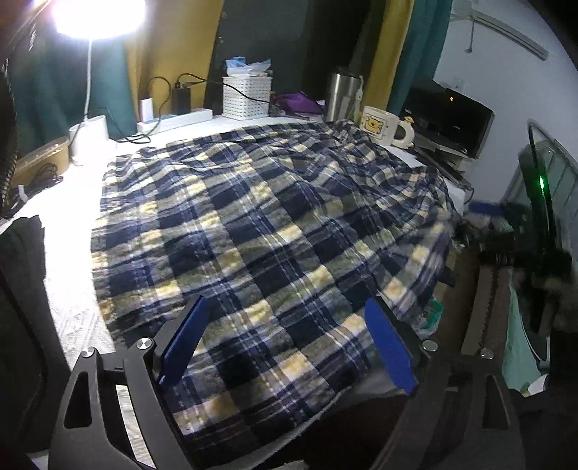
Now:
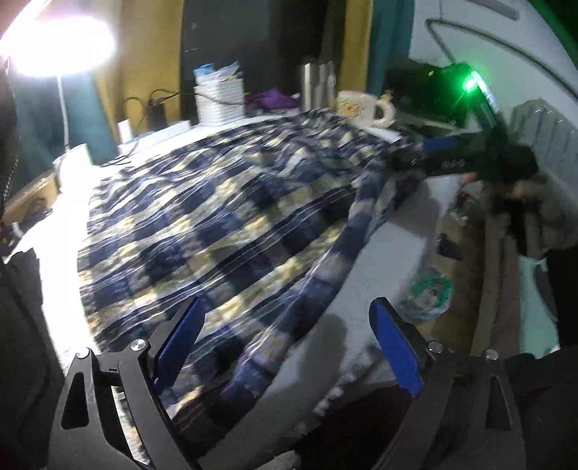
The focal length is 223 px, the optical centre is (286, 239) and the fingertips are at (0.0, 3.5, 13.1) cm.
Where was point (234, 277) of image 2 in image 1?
[263, 280]
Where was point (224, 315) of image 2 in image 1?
[251, 319]
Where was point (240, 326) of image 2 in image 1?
[267, 332]
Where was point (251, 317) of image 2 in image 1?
[278, 324]
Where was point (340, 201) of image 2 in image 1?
[369, 219]
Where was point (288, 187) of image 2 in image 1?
[322, 199]
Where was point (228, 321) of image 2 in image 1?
[255, 325]
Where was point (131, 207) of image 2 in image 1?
[150, 190]
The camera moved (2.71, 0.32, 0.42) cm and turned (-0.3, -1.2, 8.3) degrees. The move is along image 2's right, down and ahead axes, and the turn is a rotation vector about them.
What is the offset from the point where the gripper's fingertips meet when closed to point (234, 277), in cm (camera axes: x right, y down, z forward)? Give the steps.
In image 1: (263, 280)
Lens distortion: small
With the camera's turn undone = (263, 280) rotated by (0.3, 1.2, -8.3) degrees = (274, 281)
Disparity in x = 274 − 234 = 40 px
Pixels from centre = 274 − 286 = -12 px
Depth = (focal length × move right − pixels from centre × move ahead) ÷ disparity = (223 × 2.71 − (-12) × 0.42) ÷ 40 = (604.33 − (-5.04)) ÷ 40 = 609.37 ÷ 40 = 15.2 cm
Right of the camera = (x − centre x) × depth ÷ focal length = (234 − 286) × 15.2 ÷ 223 = -3.5 cm
Down from the camera = (y − centre y) × depth ÷ focal length = (277 − 239) × 15.2 ÷ 223 = 2.6 cm
Offset = (right, down, depth) − fingertips = (-3.5, 2.6, 15.2) − (0.0, 3.5, 13.1) = (-3.5, -0.9, 2.1) cm
Would the fingertips close on that exact spot? no
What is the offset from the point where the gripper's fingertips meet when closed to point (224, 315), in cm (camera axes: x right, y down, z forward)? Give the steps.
In image 1: (251, 319)
Lens distortion: small
With the camera's turn undone = (251, 319) rotated by (0.3, 1.2, -8.3) degrees = (268, 321)
Disparity in x = 268 − 224 = 44 px
Pixels from centre = 268 − 286 = -18 px
Depth = (focal length × move right − pixels from centre × move ahead) ÷ disparity = (223 × 2.71 − (-18) × 0.42) ÷ 44 = (604.33 − (-7.56)) ÷ 44 = 611.89 ÷ 44 = 13.9 cm
Right of the camera ≈ -4.1 cm
Down from the camera ≈ 5.1 cm
Offset = (right, down, depth) − fingertips = (-4.1, 5.1, 13.9) − (0.0, 3.5, 13.1) = (-4.1, 1.6, 0.8) cm
Would the fingertips close on that exact spot? no
